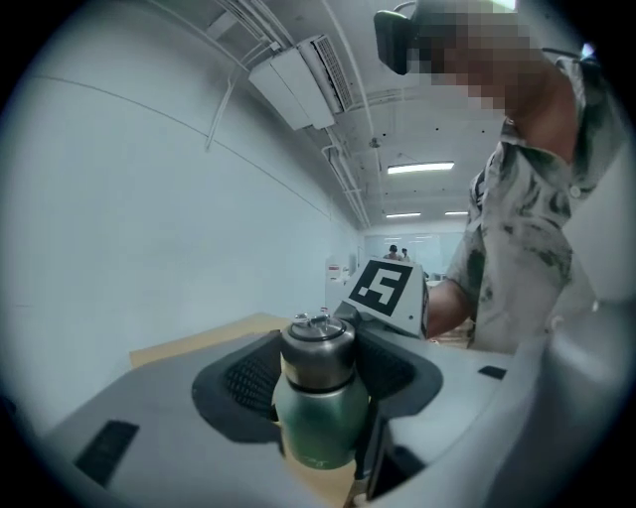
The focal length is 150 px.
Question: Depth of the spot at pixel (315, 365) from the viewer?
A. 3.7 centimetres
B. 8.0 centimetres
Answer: B

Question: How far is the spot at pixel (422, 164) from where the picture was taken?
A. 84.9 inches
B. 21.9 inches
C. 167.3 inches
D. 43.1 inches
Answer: A

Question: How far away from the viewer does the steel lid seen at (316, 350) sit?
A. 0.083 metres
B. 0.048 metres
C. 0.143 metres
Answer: A

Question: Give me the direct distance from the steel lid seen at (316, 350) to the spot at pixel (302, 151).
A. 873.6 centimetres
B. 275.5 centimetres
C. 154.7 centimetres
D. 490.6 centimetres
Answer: B

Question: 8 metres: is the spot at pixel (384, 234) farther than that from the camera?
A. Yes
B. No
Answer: B

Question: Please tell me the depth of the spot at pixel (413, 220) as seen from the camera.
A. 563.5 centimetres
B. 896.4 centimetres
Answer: A

